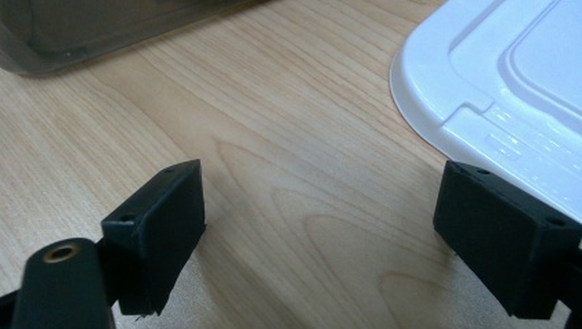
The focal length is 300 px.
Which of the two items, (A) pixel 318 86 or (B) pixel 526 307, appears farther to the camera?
(A) pixel 318 86

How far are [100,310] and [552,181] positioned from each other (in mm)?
127

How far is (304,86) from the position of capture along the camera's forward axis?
0.131 m

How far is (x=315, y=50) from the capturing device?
14.2cm

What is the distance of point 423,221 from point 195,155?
3.39 inches

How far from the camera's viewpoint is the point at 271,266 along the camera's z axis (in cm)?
9.6

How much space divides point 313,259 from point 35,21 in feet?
0.452

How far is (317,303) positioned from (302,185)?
3.9cm

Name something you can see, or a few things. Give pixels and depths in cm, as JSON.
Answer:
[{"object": "lid", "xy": [508, 75], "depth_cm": 11.9}]

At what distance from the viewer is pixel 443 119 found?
108 millimetres

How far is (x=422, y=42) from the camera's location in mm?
126

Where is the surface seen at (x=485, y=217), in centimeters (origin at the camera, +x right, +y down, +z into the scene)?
(4.7, 1.3, 7.2)

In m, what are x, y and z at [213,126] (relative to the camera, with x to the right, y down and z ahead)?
(-0.032, -0.016, 0.122)

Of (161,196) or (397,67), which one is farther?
(397,67)

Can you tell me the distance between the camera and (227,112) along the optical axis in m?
0.126

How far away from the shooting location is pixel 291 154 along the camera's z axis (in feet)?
0.378

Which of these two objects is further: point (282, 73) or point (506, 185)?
point (282, 73)

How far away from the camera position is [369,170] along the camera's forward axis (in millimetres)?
111
